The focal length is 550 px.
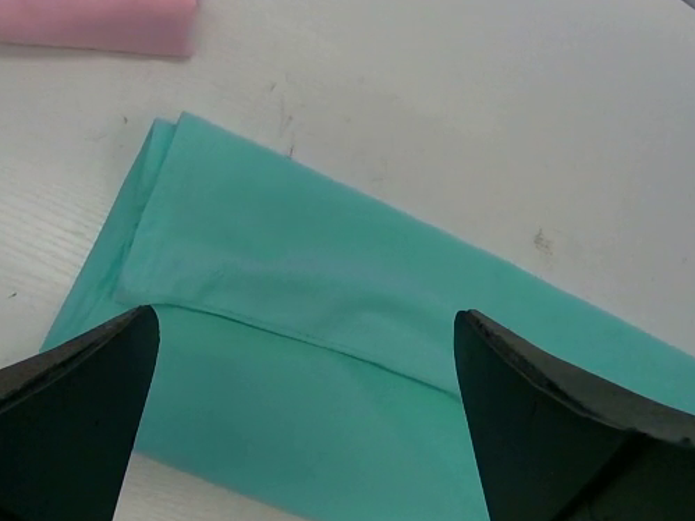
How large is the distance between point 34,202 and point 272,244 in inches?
5.15

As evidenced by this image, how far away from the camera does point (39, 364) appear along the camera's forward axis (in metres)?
0.099

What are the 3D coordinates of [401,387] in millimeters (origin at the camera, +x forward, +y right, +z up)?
(346, 34, -80)

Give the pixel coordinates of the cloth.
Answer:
(330, 333)

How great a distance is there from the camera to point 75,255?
0.288 metres

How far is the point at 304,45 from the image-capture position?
1.132ft

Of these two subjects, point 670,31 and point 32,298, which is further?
point 670,31

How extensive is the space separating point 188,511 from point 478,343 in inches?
9.33

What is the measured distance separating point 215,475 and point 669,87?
17.99 inches

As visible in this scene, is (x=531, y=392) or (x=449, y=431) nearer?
(x=531, y=392)

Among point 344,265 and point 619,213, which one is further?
point 619,213

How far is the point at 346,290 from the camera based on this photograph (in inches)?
13.37

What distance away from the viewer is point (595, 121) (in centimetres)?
42.5

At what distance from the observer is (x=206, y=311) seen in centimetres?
30.9

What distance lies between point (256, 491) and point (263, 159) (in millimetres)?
193

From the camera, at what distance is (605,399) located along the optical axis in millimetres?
86

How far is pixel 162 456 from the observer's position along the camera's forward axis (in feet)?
0.963

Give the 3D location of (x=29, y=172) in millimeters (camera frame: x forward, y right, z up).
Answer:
(283, -169, 47)
